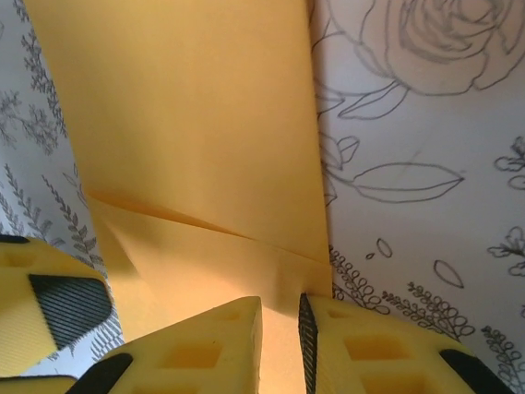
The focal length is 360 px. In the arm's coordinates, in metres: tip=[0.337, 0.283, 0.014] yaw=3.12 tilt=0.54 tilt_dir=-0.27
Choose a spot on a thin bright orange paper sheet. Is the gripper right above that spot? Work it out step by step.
Thin bright orange paper sheet: pixel (176, 52)
Going straight down, the gripper lands at: (289, 306)
Offset right in the image ≈ -0.028 m
Offset up in the image ≈ 0.064 m
Image right, in the arm's axes = (cos(yaw), sin(yaw)) = (cos(3.12), sin(3.12)) = (-1.000, 0.022)
Image up, in the arm's axes = (-sin(yaw), cos(yaw)) = (-0.022, -1.000)
Move = offset right × image right + offset up × image up = -0.028 × (-1.000, 0.022) + 0.064 × (-0.022, -1.000) = (0.027, -0.065) m
Target = tip + move = (0.337, 0.283) + (0.027, -0.065) = (0.364, 0.218) m
Length of the move = √(0.027² + (-0.065)²) = 0.070 m
Lined up (within 0.02 m)? 0.070 ≥ 0.02, so no
